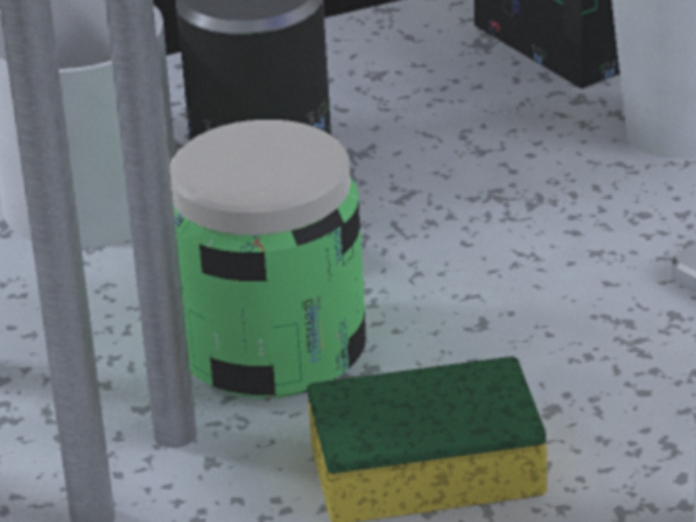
Which is the more faraway one, the can seen at 254,48 or the sponge seen at 426,440? Answer in JSON.
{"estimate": "can"}
Distance of the spot at 28,279 from the lens? Use inches. Answer in JSON.
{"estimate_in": 48.9}
From this vantage point, how far off is the spot at 147,293? Use inches. Answer in JSON.
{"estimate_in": 42.3}
distance camera the spot at 186,282
Use inches. Answer in JSON.
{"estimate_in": 44.3}
I want to know how far the sponge seen at 426,440 is from the spot at 282,377. Use inches. Answer in JSON.
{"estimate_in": 4.0}
Depth of the spot at 137,450 from the viewer? Use inches. Answer in JSON.
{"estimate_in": 44.0}
